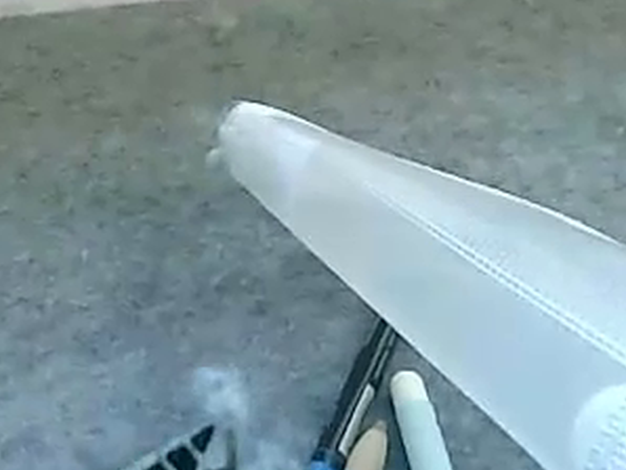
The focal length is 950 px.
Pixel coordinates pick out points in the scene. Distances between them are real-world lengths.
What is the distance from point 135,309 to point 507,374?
7.16 inches

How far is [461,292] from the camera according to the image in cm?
18.7

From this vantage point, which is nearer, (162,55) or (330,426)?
(330,426)

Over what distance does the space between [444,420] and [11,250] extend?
0.170 metres

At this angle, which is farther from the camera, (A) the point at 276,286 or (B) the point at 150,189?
(B) the point at 150,189

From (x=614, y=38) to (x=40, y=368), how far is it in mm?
332

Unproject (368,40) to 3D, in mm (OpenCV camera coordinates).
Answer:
(27, -95, 479)

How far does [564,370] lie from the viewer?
0.165m

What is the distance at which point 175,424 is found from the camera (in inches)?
11.48

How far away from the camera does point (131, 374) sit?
30.7 centimetres

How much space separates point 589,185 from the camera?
0.400 metres

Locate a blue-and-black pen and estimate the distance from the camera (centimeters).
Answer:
[335,437], 28.7 centimeters

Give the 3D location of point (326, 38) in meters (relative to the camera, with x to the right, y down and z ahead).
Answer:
(0.006, -0.097, 0.479)

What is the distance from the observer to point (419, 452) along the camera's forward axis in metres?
0.285

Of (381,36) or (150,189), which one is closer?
(150,189)

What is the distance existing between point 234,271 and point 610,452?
213 mm

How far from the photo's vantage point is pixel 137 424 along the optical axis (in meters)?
0.291

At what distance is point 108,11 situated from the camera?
1.608 ft
